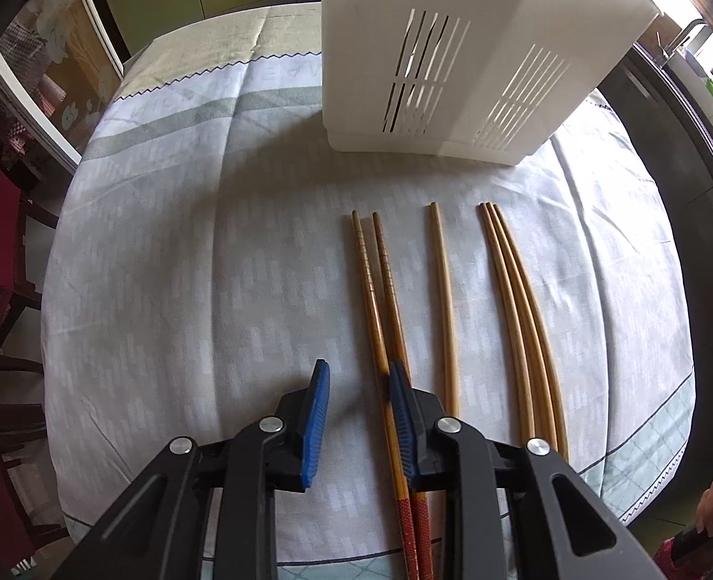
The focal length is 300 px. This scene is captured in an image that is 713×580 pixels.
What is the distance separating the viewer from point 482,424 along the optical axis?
13.2 cm

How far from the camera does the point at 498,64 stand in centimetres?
8.9

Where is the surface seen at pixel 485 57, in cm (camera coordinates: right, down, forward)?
(5.4, -9.8, 8.7)

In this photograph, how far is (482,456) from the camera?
62 mm

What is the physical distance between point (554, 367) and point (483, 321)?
5.5 centimetres

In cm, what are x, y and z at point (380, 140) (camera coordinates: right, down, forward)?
(1.3, -8.4, 15.2)

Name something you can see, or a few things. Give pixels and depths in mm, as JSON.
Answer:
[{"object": "tablecloth", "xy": [169, 270], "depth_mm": 136}, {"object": "white utensil holder", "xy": [457, 78], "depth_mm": 102}]

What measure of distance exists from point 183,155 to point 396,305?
0.16 metres

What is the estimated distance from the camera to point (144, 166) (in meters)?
0.15

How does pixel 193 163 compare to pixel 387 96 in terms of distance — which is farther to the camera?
pixel 193 163

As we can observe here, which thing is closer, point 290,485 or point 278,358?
point 290,485

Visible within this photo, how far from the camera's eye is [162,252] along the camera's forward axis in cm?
13.8

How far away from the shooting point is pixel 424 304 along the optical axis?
14.4 centimetres

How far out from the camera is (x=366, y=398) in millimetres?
131

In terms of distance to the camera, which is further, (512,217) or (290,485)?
(512,217)

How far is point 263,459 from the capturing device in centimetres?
6.5

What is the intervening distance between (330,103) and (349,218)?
61mm

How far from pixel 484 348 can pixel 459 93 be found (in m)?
0.13
